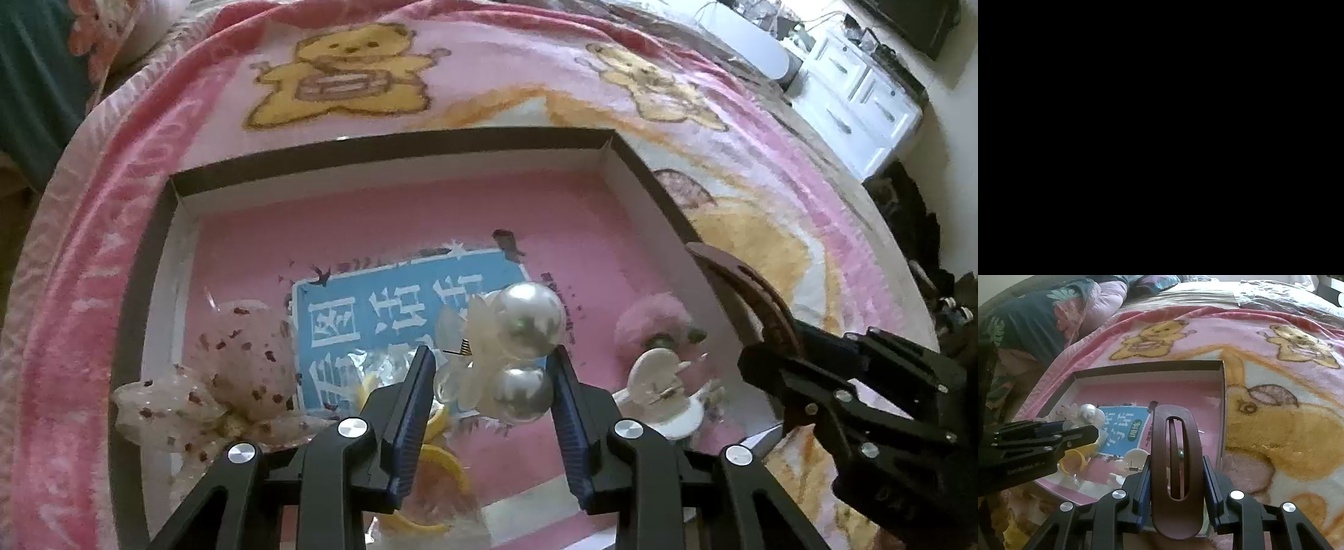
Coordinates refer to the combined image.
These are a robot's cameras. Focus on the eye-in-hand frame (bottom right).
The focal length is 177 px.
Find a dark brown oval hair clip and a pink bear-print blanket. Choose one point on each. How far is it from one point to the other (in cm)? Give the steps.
Dark brown oval hair clip: pixel (1176, 459), depth: about 10.9 cm
Pink bear-print blanket: pixel (1295, 401), depth: about 22.0 cm
Gap across the image: about 18.1 cm
Depth gap = 22.0 - 10.9 = 11.1 cm
Total distance = sqrt(gap across the image^2 + depth gap^2) = sqrt(18.1^2 + 11.1^2) = 21.2 cm
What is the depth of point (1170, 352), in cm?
35.5
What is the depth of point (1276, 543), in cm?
5.3
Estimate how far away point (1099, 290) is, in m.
0.522
